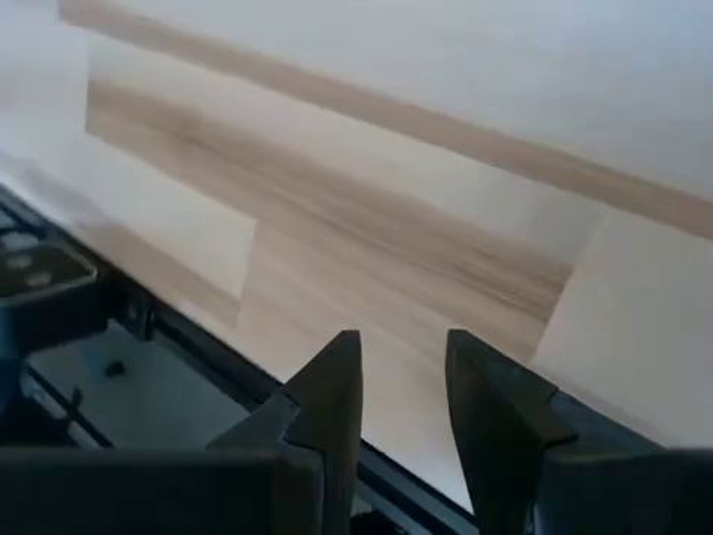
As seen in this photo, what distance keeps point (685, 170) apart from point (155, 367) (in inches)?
8.52

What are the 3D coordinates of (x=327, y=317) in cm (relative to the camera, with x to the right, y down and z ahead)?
(-1.0, 1.7, 16.4)

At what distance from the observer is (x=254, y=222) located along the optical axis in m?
0.17

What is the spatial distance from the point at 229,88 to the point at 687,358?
156mm

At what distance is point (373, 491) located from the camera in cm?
16.6

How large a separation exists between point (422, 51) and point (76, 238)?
20.1cm

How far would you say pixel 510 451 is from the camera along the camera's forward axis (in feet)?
0.22

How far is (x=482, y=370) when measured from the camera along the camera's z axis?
0.08 meters

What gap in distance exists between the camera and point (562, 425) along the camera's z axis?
0.06m

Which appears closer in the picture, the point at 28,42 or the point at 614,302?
the point at 614,302

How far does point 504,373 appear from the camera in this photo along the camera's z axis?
0.08 meters

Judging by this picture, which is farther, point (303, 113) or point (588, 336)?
point (303, 113)

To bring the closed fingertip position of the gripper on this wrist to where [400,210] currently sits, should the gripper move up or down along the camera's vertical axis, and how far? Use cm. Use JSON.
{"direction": "up", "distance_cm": 3.6}

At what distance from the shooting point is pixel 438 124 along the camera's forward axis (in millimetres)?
129

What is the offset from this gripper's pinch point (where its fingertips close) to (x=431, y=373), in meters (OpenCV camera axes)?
(0.013, 0.012, 0.037)

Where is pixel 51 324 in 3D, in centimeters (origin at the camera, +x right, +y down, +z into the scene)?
(-12.6, 2.4, 19.7)

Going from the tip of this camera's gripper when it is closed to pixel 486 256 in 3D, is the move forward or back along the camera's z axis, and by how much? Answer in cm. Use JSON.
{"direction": "forward", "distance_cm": 2.1}

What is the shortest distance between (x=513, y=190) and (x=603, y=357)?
4.7cm

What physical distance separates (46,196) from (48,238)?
0.86 inches

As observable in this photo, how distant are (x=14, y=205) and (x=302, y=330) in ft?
0.69

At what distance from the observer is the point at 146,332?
0.22 meters

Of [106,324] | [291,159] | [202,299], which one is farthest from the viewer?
[106,324]

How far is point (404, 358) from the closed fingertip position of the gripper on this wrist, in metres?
0.04

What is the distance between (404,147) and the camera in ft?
0.45

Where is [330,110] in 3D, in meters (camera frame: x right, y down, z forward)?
(-0.008, -0.047, 0.147)

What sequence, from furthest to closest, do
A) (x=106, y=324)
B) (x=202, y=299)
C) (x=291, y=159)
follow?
1. (x=106, y=324)
2. (x=202, y=299)
3. (x=291, y=159)

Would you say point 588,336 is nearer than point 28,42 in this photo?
Yes
